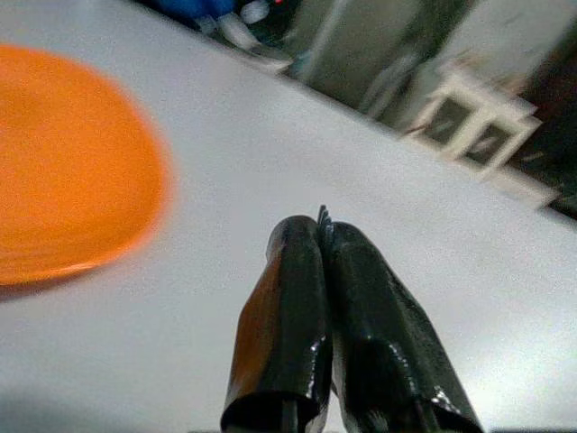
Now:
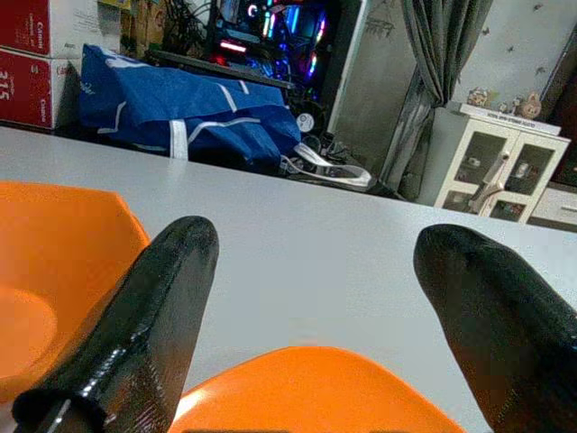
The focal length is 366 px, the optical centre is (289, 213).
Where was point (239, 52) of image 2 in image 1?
out of view
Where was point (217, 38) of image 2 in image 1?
out of view
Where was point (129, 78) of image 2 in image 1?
out of view
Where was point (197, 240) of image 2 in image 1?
on the gripper
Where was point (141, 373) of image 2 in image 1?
on the gripper
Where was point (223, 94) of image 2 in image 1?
out of view
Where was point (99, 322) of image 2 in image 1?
on the gripper
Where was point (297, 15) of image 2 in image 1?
out of view
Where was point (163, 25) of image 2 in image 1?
out of view
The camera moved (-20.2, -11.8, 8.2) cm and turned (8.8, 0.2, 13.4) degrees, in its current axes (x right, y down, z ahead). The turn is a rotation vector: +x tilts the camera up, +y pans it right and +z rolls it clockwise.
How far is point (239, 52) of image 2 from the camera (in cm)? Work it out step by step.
In image 1: out of view, so can't triangulate
Depth by eye ≈ 107.2 cm
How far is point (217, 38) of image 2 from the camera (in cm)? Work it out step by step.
In image 1: out of view, so can't triangulate
Depth by eye ≈ 104.7 cm
